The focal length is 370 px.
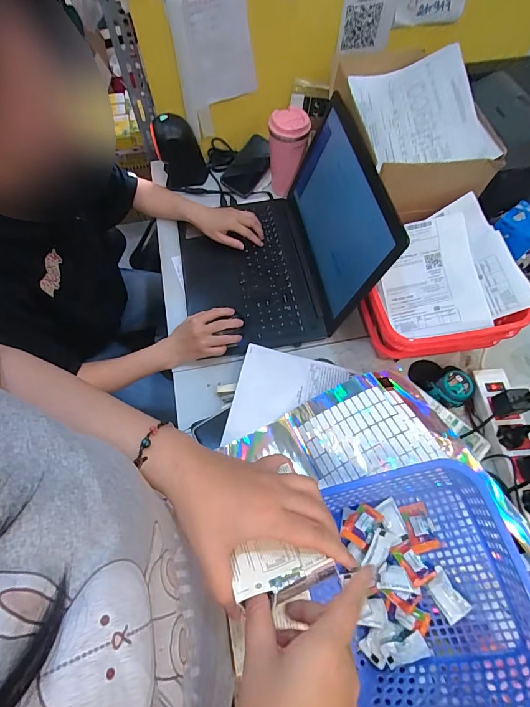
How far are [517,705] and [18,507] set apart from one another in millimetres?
453

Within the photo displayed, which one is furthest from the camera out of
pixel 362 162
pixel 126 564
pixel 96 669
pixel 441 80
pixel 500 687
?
pixel 441 80

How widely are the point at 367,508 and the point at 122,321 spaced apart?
2.559 feet

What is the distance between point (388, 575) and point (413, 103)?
0.817 metres

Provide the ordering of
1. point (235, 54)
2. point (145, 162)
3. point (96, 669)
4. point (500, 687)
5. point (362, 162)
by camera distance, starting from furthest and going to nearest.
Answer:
point (145, 162)
point (235, 54)
point (362, 162)
point (500, 687)
point (96, 669)

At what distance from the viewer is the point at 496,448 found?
605 mm

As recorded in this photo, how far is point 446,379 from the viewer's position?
63.3 cm

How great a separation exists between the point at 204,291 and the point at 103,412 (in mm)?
472

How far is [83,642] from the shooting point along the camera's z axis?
0.182 metres

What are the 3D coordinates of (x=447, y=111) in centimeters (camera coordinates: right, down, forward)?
(33.5, -44.5, 66.8)

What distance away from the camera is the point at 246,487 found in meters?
0.312

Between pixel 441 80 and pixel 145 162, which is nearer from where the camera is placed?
pixel 441 80

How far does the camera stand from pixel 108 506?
220 mm

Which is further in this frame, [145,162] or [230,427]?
[145,162]

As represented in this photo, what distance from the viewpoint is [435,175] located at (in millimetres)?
602

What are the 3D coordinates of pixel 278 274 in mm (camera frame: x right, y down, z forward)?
(27, -166, 772)

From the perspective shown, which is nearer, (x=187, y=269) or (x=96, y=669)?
(x=96, y=669)

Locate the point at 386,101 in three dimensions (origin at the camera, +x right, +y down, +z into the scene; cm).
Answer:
(24.8, -51.4, 74.0)

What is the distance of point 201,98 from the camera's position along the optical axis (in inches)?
38.38

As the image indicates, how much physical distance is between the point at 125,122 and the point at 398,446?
1.606m

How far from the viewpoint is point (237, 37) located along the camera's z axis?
29.89 inches

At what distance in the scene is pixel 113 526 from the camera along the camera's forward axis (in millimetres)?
216

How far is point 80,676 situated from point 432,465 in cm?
36.6
